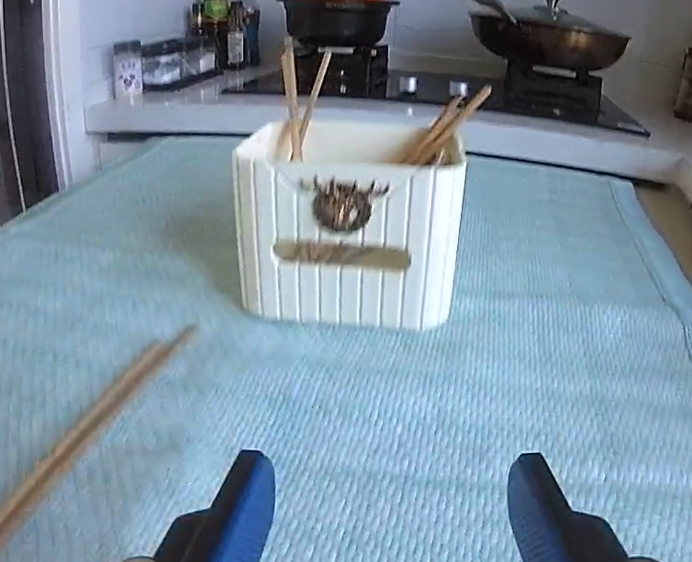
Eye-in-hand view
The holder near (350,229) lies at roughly 38.1cm from the camera.
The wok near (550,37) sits 87.7cm from the camera.
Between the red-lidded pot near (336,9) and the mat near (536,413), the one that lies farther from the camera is the red-lidded pot.
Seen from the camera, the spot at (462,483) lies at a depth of 28.6cm.
